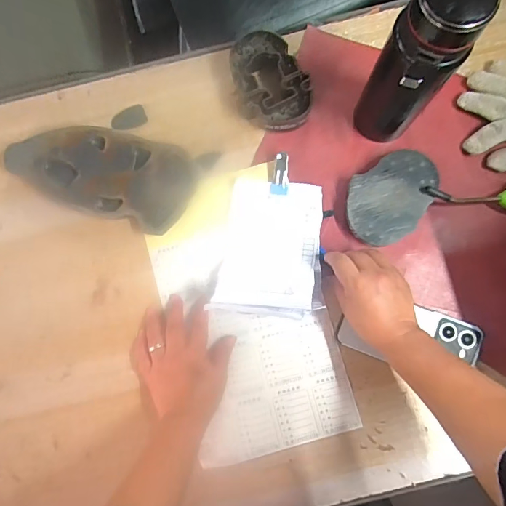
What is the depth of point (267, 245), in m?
0.498
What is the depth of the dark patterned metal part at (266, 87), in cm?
53.3
